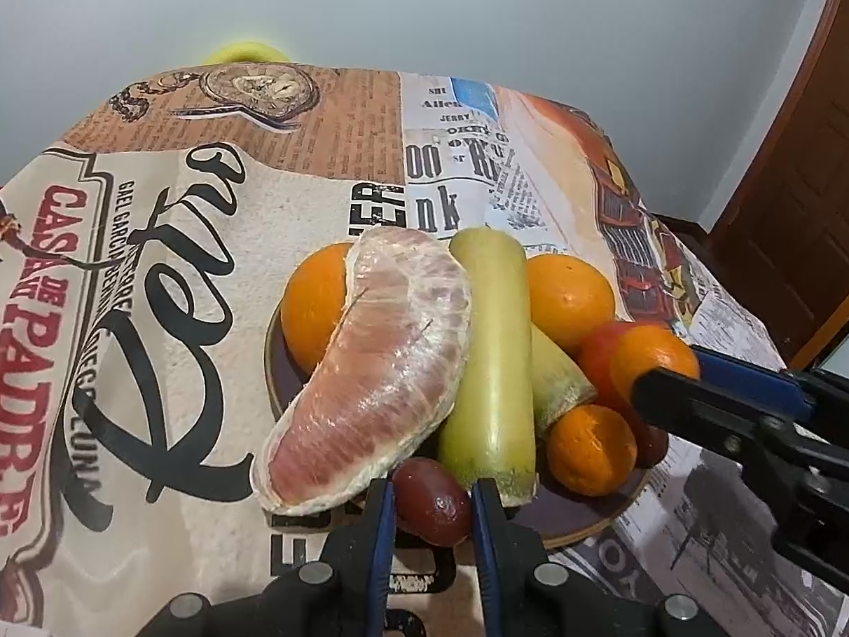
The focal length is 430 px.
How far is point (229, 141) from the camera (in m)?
0.270
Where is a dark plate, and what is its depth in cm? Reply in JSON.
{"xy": [564, 517], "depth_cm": 15.5}
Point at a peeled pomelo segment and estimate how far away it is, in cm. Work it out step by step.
Position in the image: (385, 381)
Edges: (321, 360), (445, 416)
Apparent size = sqrt((445 - 321)^2 + (416 - 360)^2) = 136 px
True size ≈ 4.3 cm
Distance = focal length * true size / apparent size = 430 * 4.3 / 136 = 13.6 cm
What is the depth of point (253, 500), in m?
0.148
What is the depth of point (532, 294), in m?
0.213
